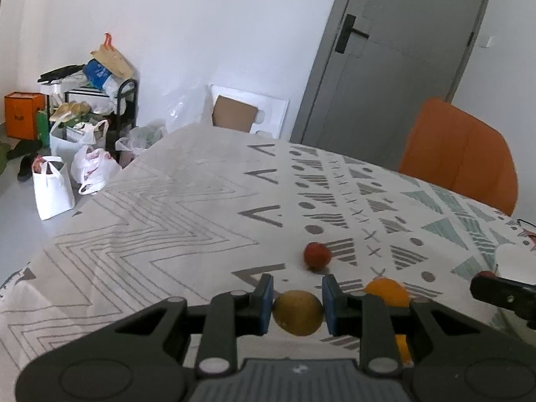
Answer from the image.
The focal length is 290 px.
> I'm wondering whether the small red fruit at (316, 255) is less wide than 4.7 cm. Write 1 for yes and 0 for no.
1
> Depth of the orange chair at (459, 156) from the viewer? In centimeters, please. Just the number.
75
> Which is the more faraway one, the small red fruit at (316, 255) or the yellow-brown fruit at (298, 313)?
small red fruit
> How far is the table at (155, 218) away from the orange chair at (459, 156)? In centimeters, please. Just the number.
82
